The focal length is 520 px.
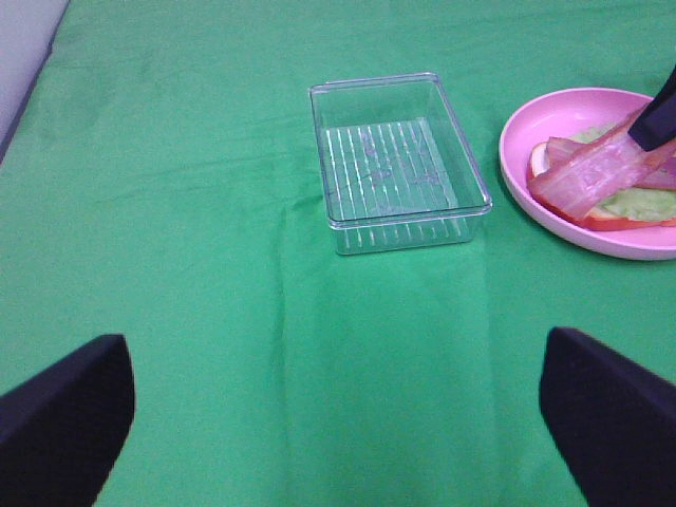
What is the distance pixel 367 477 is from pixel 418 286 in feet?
0.499

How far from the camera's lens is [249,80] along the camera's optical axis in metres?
0.618

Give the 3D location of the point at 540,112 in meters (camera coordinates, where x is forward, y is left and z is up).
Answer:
(0.530, -0.206, 0.119)

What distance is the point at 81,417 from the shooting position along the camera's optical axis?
0.323 ft

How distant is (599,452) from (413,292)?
1.062 ft

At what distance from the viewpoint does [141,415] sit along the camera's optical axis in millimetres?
363

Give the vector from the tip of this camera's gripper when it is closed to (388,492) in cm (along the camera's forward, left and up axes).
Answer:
(20.8, -3.3, -13.2)

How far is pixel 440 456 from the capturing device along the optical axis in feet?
1.120

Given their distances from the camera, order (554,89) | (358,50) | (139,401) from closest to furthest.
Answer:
(139,401) → (554,89) → (358,50)

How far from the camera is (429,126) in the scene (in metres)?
0.553

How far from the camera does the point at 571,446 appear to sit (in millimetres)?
109

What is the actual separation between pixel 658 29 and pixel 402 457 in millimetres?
635

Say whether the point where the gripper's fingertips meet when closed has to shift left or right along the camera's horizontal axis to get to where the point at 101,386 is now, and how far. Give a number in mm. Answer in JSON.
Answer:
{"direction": "left", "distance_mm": 47}

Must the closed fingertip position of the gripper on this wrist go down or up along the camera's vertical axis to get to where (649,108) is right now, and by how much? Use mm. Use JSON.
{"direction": "up", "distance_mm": 122}

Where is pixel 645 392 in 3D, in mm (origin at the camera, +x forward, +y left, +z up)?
(89, -52, -27)

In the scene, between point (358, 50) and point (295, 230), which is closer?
point (295, 230)

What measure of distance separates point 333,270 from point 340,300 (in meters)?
0.030

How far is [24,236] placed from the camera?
0.471 metres

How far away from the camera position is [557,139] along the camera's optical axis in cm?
48.4

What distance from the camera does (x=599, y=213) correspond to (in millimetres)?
440

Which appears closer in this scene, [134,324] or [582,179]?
[134,324]

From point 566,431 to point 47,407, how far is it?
10.0 cm

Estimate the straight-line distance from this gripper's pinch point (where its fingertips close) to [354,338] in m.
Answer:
0.281

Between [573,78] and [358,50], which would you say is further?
[358,50]

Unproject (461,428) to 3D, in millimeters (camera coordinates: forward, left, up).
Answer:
(353, -84, -133)

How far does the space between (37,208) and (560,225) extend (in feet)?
1.536

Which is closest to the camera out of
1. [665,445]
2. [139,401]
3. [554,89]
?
[665,445]
